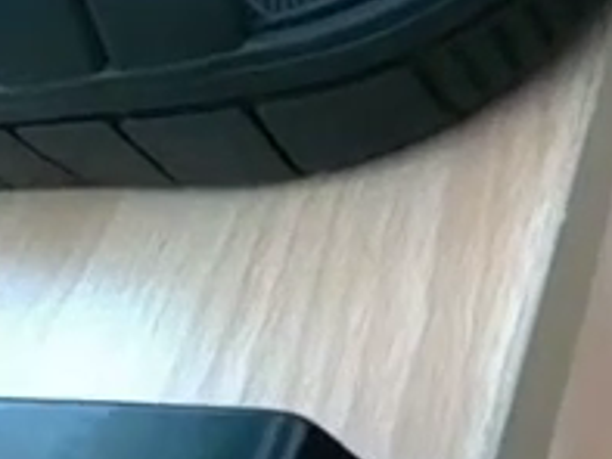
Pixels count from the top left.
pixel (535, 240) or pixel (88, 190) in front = Pixel (535, 240).
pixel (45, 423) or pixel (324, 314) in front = Pixel (45, 423).
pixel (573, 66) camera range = 14.3cm.
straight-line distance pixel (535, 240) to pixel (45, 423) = 6.4cm.
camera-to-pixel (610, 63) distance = 14.2cm.
